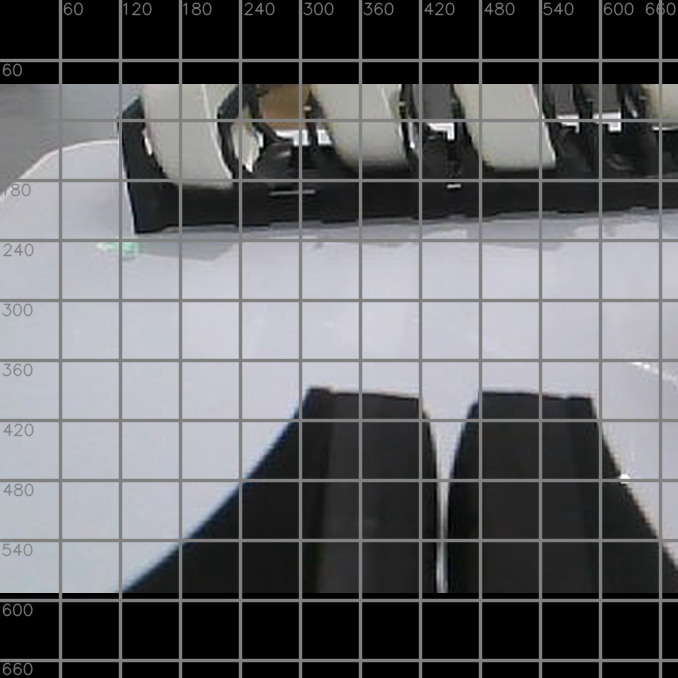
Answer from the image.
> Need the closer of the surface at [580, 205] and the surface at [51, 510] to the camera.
The surface at [51, 510].
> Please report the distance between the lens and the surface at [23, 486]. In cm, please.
~47.9 centimetres.
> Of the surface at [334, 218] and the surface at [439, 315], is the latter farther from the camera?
No.
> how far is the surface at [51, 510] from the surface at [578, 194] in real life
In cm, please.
~38.4 centimetres.
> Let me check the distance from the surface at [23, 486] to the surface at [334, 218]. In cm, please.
~29.9 centimetres.
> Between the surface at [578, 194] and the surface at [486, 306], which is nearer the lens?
The surface at [486, 306].
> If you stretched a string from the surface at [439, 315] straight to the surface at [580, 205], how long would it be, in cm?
~16.3 centimetres.
